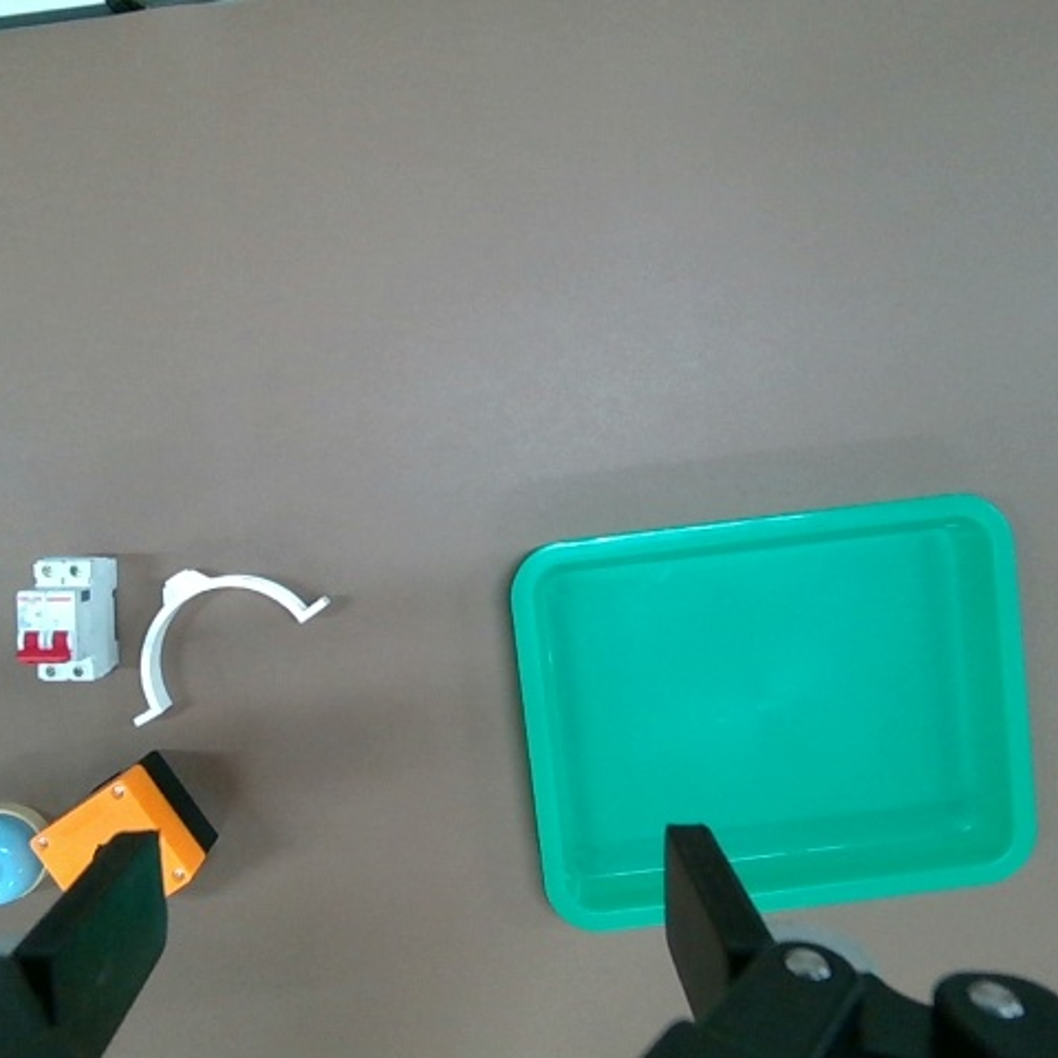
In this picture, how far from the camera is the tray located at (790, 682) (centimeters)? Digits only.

58

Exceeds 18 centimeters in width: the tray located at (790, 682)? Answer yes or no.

yes

